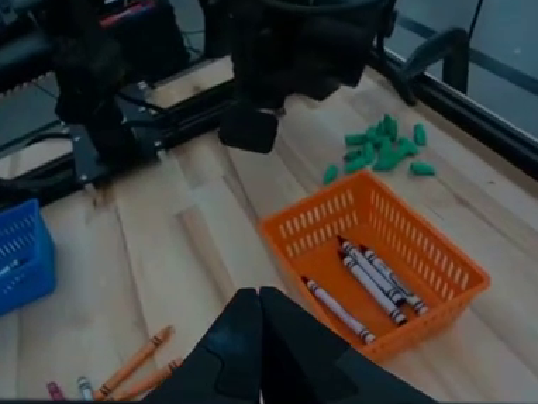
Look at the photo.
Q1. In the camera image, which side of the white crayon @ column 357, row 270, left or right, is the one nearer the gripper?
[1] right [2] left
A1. 2

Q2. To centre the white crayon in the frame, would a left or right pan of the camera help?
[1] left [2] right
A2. 2

